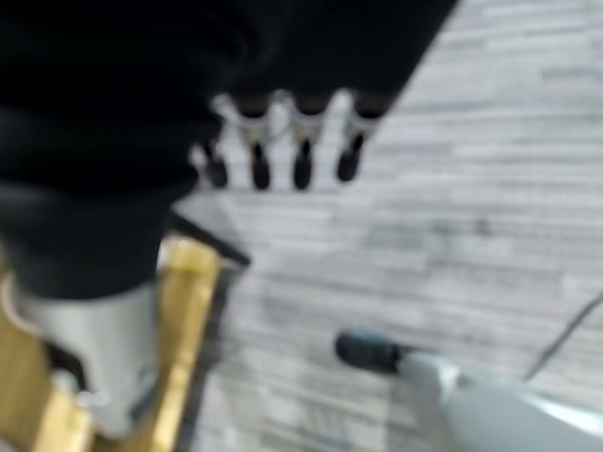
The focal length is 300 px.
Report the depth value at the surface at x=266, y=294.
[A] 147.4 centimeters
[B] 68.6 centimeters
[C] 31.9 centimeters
B
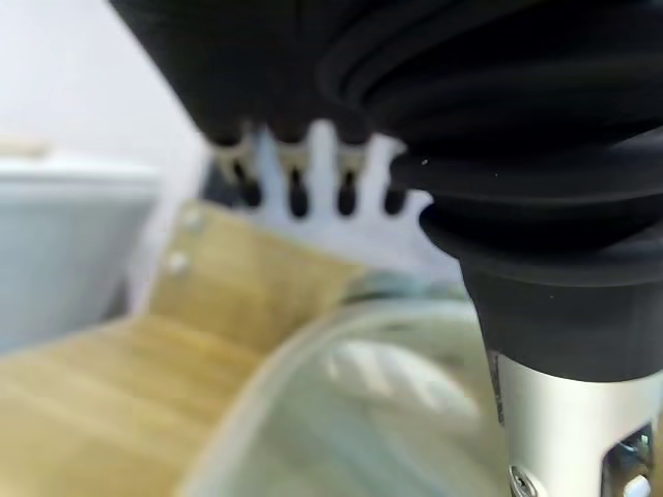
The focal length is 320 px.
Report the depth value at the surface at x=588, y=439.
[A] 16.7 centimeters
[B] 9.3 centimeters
B
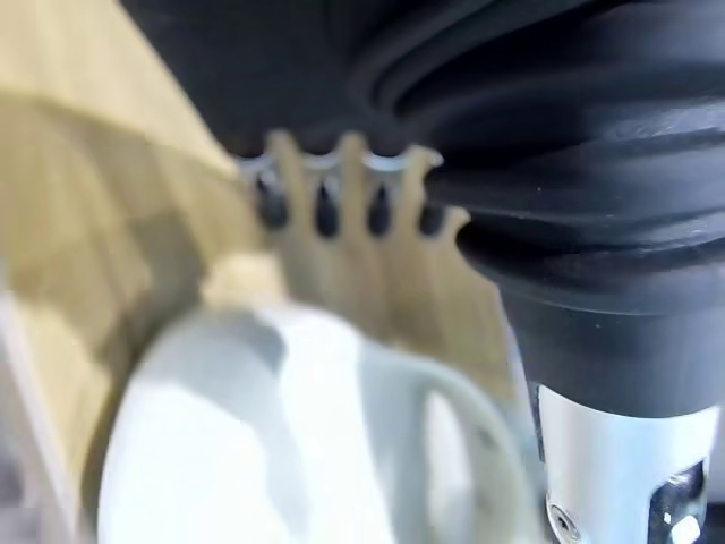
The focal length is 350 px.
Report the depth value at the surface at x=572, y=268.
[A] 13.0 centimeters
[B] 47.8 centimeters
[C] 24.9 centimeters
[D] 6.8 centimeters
D
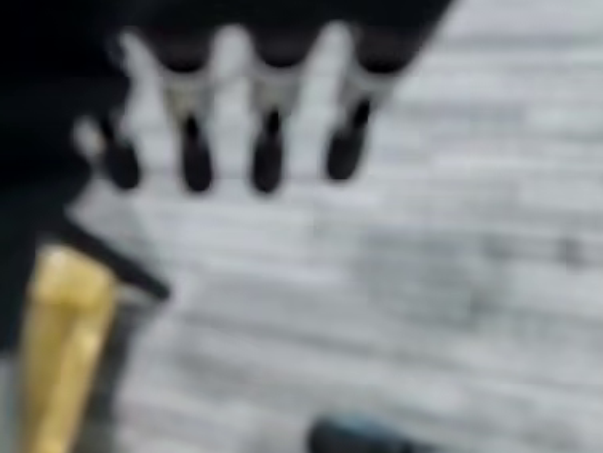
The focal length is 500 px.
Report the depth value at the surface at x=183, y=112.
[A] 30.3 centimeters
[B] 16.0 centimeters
B
